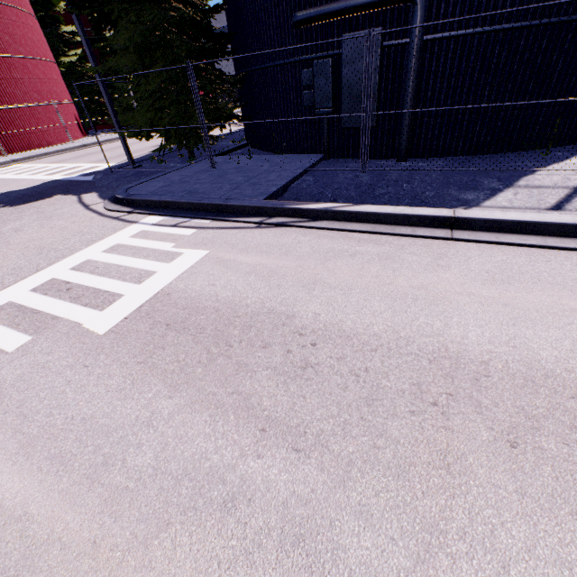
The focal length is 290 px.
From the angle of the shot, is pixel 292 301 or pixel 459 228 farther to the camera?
pixel 459 228

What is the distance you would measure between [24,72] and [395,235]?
32.6m

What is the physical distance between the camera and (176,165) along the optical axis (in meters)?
12.2

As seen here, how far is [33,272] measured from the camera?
545cm

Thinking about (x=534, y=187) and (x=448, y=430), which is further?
(x=534, y=187)

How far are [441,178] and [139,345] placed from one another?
7.72 metres

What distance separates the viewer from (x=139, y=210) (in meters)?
7.73

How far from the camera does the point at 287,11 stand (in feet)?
29.2

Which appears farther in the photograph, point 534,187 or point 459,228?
point 534,187

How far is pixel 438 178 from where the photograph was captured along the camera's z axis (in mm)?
7379

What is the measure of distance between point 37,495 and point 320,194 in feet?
23.8

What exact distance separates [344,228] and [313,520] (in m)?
4.62

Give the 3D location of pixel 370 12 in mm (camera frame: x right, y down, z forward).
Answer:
(2209, -7401, 7727)

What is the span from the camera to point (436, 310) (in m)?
3.53

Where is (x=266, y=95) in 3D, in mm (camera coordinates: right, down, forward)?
(-852, -7462, 11133)

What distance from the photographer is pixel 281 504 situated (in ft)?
6.72

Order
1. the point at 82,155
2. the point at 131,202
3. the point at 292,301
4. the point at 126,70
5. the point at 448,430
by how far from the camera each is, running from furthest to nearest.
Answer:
1. the point at 82,155
2. the point at 126,70
3. the point at 131,202
4. the point at 292,301
5. the point at 448,430

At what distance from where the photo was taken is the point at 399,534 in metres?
1.86

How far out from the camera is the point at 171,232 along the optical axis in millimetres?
6441

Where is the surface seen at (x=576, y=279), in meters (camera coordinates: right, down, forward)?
(3.76, -0.12, 3.76)

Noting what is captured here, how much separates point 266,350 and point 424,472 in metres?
1.82

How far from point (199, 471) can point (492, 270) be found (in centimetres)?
436

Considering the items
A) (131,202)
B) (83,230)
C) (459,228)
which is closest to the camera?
(459,228)
